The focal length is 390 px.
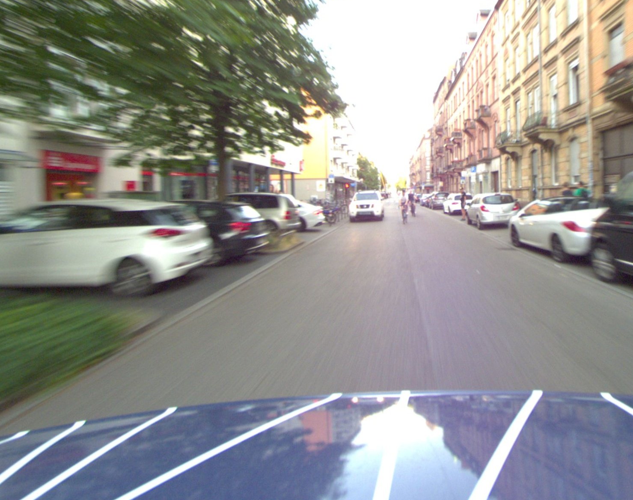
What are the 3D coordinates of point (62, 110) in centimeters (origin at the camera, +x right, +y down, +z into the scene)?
(-288, -169, 522)

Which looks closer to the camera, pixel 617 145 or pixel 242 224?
pixel 242 224

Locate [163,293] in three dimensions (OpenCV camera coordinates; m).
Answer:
(-2.49, 0.69, 7.72)

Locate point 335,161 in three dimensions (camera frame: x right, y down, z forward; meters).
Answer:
(3.00, -12.08, 52.81)

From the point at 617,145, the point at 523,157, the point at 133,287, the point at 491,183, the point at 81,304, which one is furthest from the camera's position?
the point at 491,183

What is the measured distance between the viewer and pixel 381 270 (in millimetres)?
8471

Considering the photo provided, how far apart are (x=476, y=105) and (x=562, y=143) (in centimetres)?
2024

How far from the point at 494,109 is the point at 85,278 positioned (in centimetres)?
2936

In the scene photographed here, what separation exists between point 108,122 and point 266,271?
5.18 m

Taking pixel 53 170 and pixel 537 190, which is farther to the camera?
pixel 537 190

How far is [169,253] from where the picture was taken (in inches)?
268

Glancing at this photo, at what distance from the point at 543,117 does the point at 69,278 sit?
20.8 meters

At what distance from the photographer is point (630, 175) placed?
11.5 m

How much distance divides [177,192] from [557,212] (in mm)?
19168

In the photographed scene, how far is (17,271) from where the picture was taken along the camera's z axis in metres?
6.87

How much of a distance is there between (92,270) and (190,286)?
1.70m

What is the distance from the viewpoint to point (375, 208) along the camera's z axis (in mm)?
21417

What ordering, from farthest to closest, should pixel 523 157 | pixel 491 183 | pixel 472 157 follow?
1. pixel 472 157
2. pixel 491 183
3. pixel 523 157

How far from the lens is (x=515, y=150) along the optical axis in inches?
859

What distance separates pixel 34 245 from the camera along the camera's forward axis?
6.84 meters

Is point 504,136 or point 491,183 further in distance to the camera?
point 491,183

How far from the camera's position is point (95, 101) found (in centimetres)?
687

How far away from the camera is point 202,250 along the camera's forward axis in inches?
311
